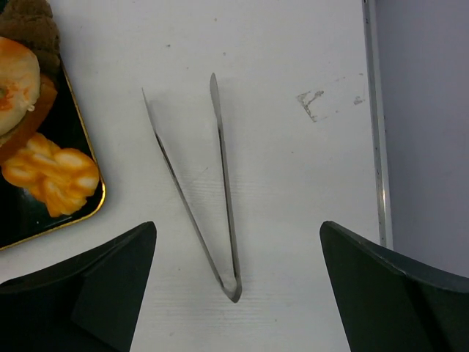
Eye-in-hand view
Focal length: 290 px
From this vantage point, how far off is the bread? around 30.7 centimetres
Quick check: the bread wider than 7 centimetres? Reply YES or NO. YES
